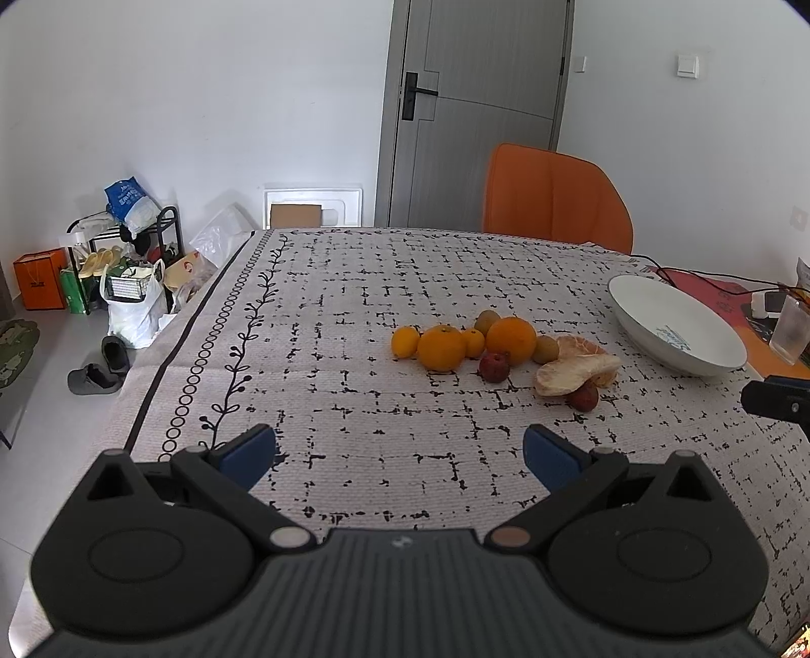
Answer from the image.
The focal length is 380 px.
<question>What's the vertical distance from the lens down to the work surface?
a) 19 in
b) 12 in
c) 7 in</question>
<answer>c</answer>
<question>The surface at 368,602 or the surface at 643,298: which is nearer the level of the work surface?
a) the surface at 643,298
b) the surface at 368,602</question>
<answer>a</answer>
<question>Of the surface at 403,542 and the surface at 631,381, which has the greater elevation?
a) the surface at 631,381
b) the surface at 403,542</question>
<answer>b</answer>
